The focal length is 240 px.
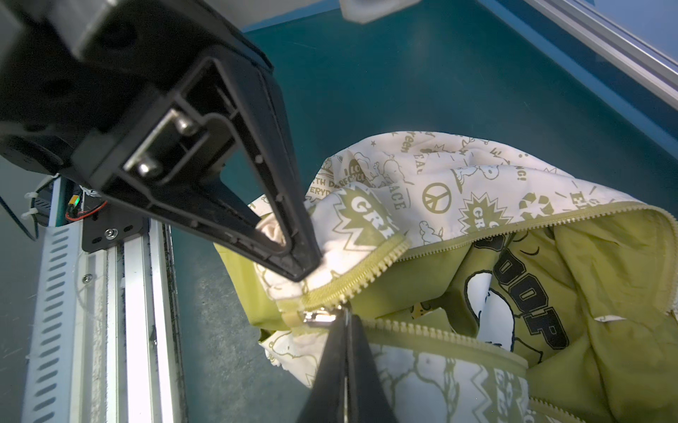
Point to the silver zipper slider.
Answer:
(318, 316)

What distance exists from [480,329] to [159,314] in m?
0.355

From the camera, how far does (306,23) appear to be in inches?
20.24

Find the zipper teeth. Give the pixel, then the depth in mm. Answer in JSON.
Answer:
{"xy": [365, 280], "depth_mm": 107}

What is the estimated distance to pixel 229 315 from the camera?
26.9 centimetres

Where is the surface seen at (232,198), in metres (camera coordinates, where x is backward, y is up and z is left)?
(-0.117, -0.001, 0.053)

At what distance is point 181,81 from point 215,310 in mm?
271

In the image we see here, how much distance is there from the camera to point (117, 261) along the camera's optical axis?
0.295 m

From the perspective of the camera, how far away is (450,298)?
0.248 metres

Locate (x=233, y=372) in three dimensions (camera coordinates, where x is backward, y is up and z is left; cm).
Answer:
(-24.6, -17.1, 11.1)

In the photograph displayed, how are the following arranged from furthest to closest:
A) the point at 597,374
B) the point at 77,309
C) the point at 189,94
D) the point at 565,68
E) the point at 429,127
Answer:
1. the point at 565,68
2. the point at 429,127
3. the point at 77,309
4. the point at 597,374
5. the point at 189,94

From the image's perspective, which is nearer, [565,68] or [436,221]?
[436,221]

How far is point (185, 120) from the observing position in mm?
72

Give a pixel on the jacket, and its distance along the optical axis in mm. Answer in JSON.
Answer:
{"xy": [459, 190], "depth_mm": 254}

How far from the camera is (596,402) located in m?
0.223

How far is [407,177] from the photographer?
0.263 meters

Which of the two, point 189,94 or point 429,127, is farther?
point 429,127

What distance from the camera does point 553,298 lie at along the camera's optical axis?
0.271 meters

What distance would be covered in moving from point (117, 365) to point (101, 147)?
11.50 inches

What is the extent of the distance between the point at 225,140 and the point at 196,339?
0.268 meters
